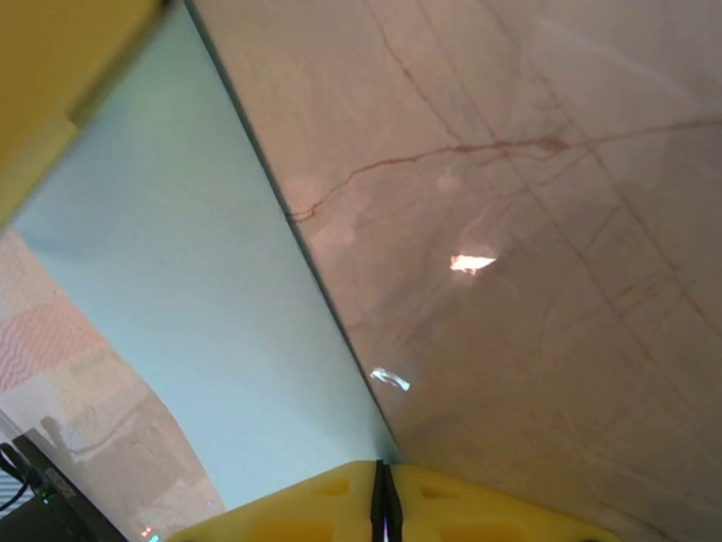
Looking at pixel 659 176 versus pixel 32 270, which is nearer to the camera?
pixel 659 176

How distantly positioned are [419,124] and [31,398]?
0.384 meters

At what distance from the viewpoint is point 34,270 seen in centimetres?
19.1

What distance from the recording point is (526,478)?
6.9 centimetres

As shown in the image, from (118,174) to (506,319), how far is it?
0.285ft

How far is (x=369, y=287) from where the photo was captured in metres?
0.073

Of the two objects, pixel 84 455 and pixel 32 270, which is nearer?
pixel 32 270

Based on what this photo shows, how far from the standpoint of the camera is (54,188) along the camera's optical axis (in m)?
0.139

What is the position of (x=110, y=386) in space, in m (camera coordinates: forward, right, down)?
(0.194, -0.092, 0.043)

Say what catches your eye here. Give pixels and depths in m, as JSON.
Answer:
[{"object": "blurred yellow block", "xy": [40, 75], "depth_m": 0.044}, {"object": "paper", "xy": [186, 287], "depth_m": 0.113}]

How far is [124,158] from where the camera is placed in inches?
4.13

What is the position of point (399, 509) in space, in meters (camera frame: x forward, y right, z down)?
(0.069, 0.005, 0.032)

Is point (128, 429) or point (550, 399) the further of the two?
point (128, 429)

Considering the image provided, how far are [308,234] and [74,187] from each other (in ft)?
0.270

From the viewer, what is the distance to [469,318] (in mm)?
64

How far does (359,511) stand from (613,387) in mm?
36

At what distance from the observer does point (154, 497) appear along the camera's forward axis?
23.7 centimetres

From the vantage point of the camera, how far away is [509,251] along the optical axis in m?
0.056
